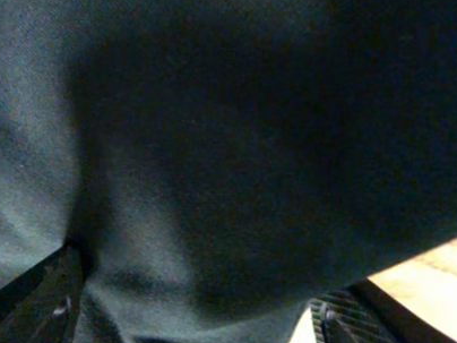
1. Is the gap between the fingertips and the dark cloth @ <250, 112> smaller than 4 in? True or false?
True
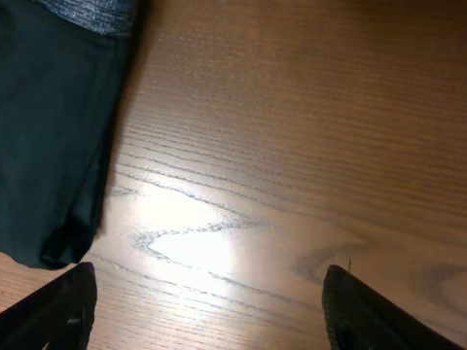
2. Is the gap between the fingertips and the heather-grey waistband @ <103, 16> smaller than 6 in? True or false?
False
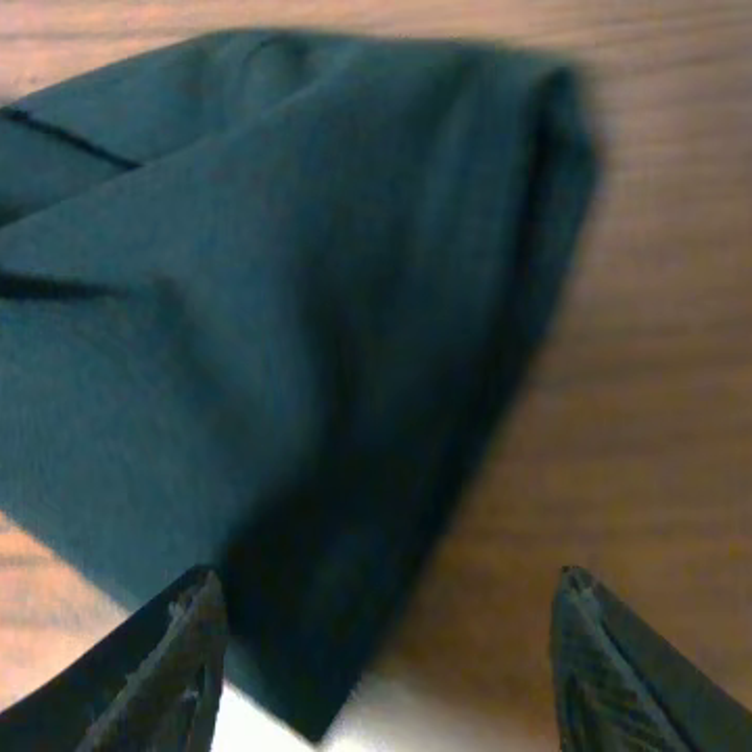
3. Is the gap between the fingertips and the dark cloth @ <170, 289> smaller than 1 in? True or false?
False
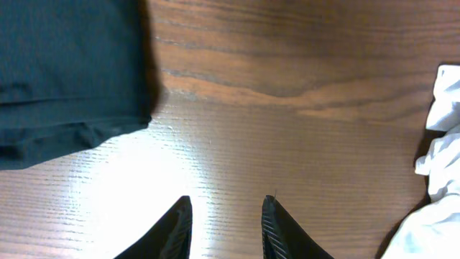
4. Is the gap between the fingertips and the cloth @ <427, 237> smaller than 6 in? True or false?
False
